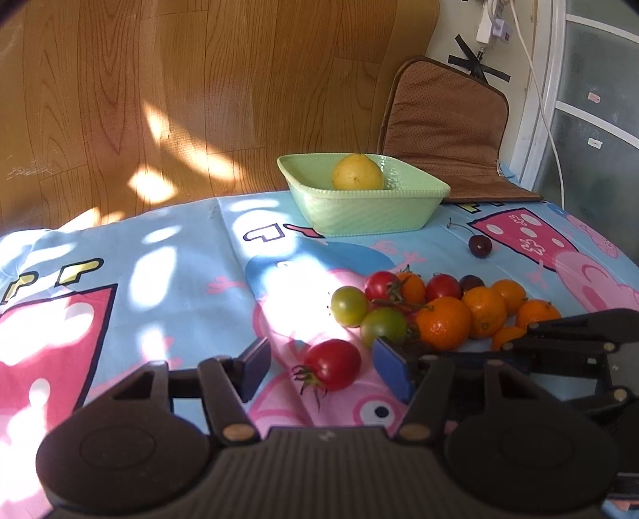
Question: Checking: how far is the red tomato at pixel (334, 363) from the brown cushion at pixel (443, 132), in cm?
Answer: 51.8

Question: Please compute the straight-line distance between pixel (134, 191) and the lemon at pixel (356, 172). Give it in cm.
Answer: 29.6

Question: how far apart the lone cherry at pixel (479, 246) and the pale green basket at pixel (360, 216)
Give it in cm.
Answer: 12.9

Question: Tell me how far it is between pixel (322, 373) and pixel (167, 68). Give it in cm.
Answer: 38.1

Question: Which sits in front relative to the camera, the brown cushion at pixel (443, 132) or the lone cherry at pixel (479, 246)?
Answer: lone cherry

